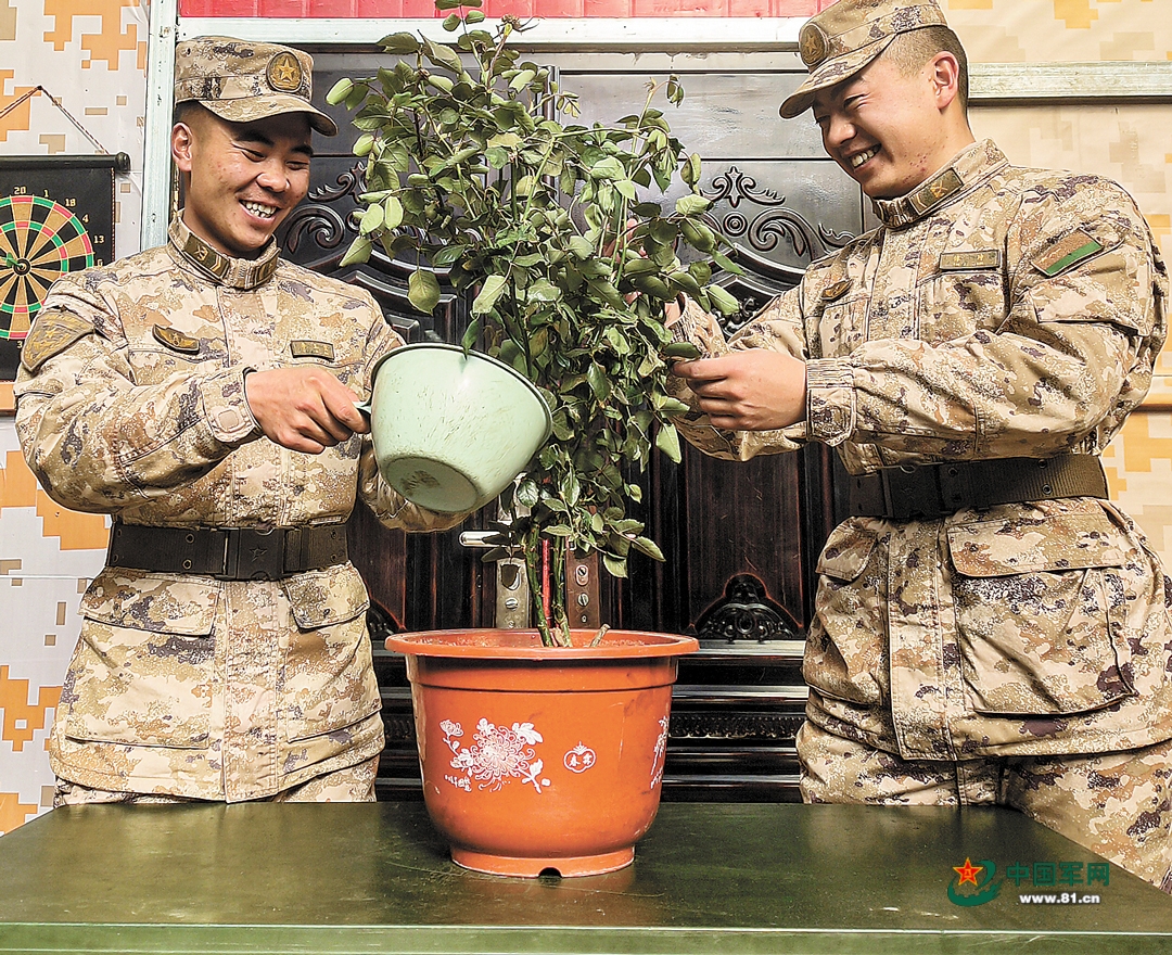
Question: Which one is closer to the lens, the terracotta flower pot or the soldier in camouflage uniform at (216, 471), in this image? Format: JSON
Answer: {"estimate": "terracotta flower pot"}

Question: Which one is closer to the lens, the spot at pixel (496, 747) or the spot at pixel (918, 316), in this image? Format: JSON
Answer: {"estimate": "spot at pixel (496, 747)"}

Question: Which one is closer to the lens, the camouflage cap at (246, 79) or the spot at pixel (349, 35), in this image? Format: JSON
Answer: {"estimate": "camouflage cap at (246, 79)"}

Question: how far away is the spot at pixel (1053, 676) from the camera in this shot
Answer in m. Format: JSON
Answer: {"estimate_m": 1.78}

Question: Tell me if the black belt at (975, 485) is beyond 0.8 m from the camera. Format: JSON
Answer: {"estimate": true}

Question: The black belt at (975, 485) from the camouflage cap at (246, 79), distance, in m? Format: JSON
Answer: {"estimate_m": 1.11}

